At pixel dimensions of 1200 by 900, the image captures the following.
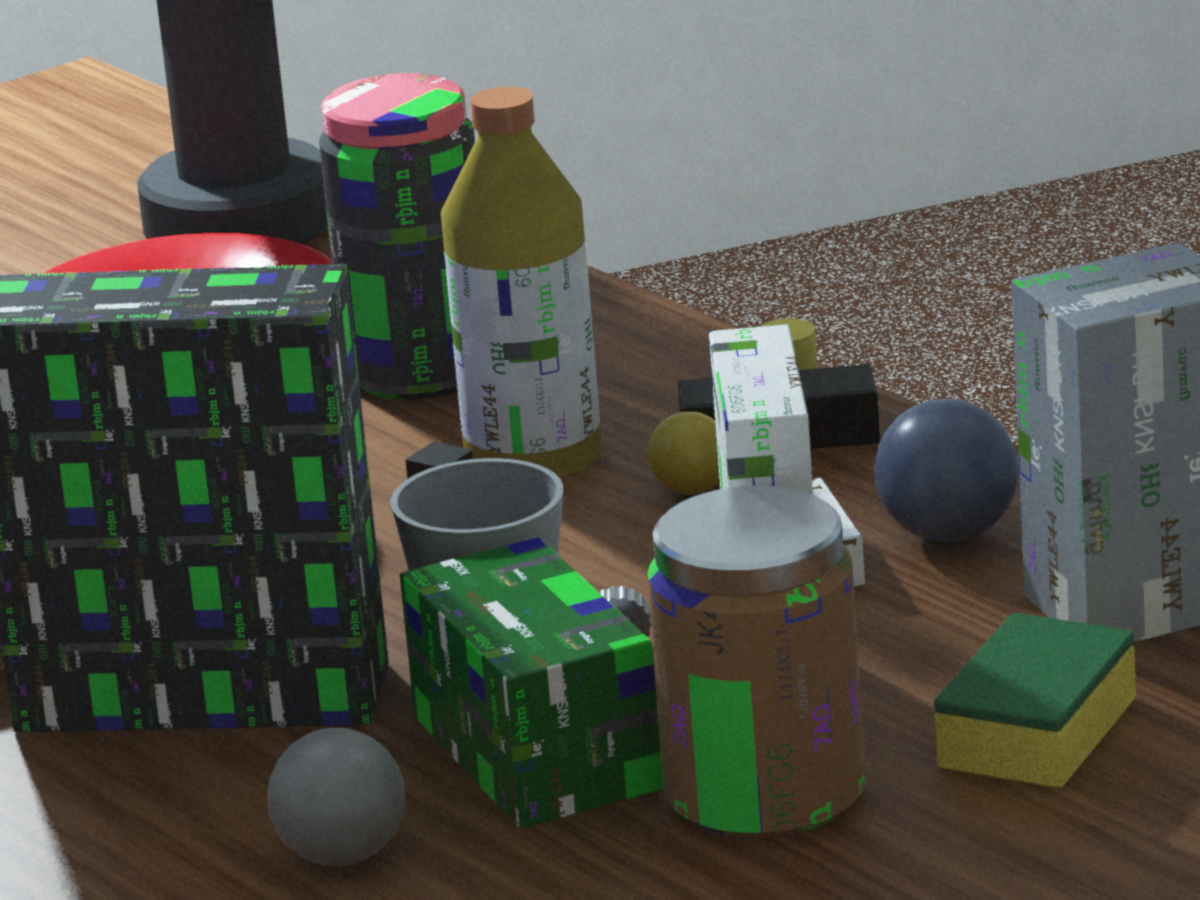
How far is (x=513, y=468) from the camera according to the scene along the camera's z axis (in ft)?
6.889

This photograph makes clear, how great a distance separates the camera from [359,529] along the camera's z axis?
203.4 cm

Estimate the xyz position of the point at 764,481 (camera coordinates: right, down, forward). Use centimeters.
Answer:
(6.9, 1.3, 195.2)

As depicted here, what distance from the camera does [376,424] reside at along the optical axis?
7.698 feet

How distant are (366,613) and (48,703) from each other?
0.483ft

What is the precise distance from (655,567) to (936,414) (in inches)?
10.64

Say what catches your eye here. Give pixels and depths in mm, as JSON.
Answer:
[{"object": "jar", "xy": [395, 223], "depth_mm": 2325}, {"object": "ball", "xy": [336, 797], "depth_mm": 1902}]

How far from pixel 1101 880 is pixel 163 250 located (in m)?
0.839

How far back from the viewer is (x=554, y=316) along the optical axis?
7.346 ft

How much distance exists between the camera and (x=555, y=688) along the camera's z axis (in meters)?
1.934

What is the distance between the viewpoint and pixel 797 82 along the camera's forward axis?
490.1cm

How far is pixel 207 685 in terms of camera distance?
80.61 inches

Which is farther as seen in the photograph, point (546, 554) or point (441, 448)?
point (441, 448)

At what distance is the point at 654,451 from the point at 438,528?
21.1 centimetres

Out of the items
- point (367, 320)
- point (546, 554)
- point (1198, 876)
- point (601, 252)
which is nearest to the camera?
point (1198, 876)

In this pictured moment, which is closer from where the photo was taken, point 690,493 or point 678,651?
point 678,651

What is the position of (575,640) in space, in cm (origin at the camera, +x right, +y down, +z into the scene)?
(-1.0, 8.0, 195.0)

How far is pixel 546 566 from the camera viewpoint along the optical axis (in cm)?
201.7
